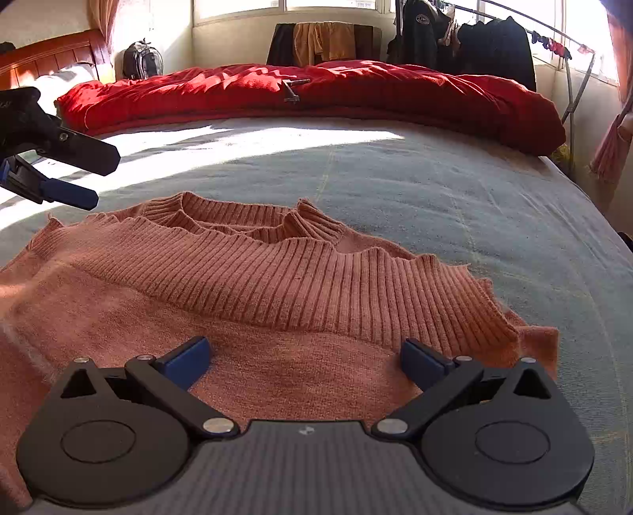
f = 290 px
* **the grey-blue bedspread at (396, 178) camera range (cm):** 35.3
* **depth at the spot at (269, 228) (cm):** 24.5
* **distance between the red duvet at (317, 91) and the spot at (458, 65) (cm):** 165.0
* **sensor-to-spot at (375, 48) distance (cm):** 136.7
